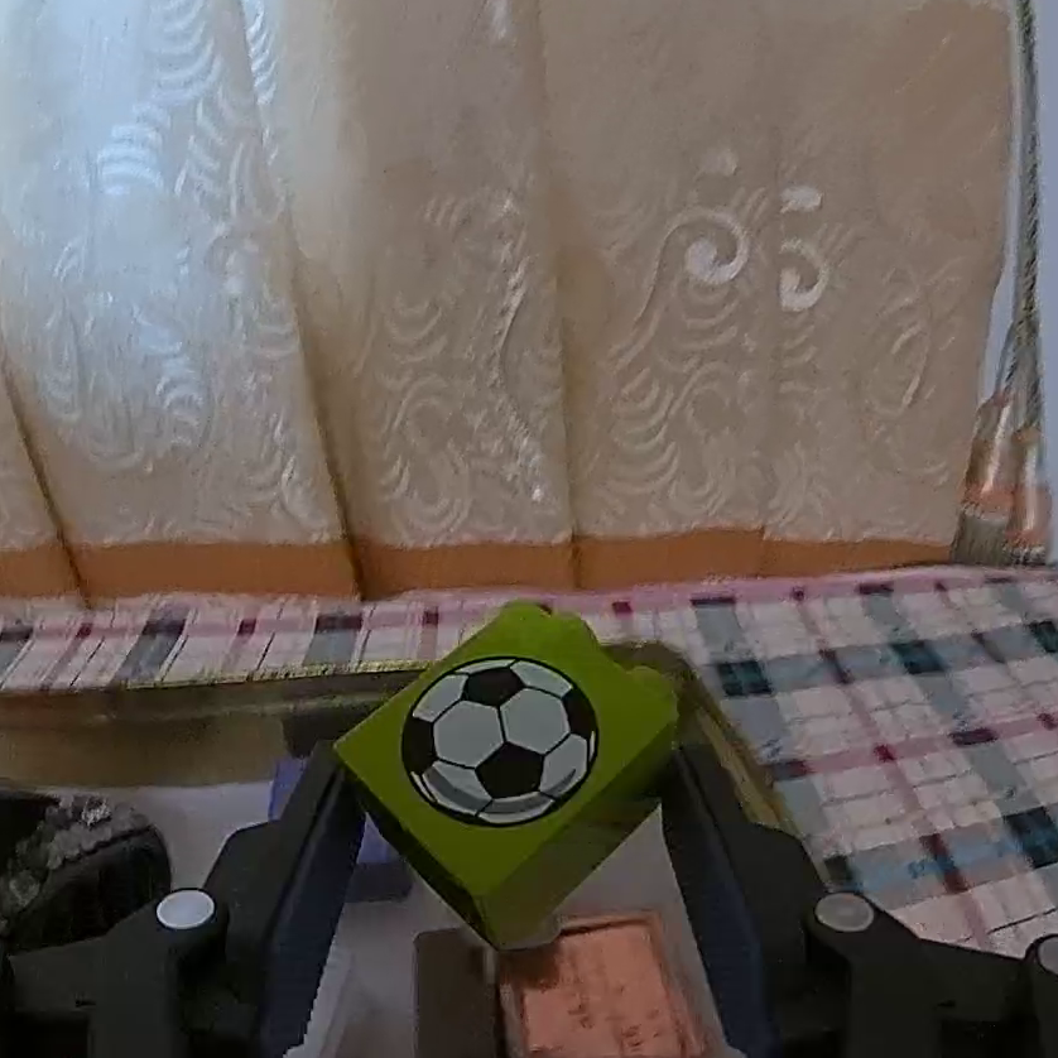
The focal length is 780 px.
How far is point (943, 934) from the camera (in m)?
0.179
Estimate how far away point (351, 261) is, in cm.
29.0
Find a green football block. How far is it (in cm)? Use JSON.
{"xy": [517, 759], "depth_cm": 10.1}
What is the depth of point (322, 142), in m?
0.268
